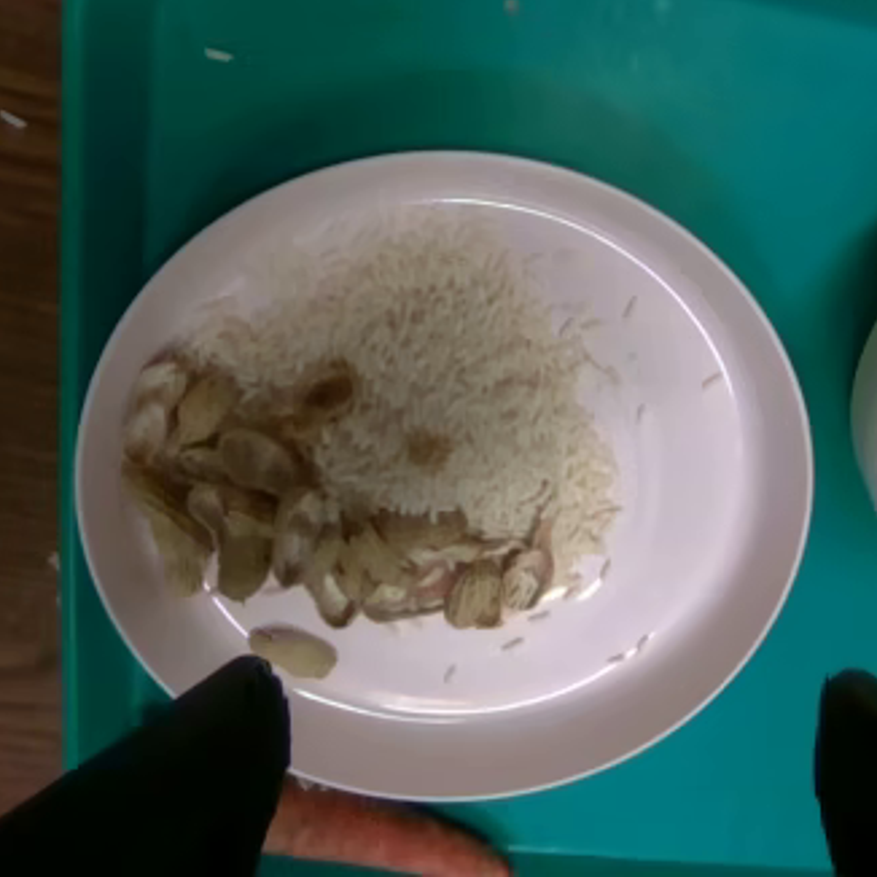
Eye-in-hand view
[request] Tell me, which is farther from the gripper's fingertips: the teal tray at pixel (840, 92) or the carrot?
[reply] The carrot
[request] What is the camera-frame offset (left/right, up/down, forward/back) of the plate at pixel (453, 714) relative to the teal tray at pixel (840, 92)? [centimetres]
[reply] 10.1 cm to the left, 17.2 cm down and 5.4 cm forward
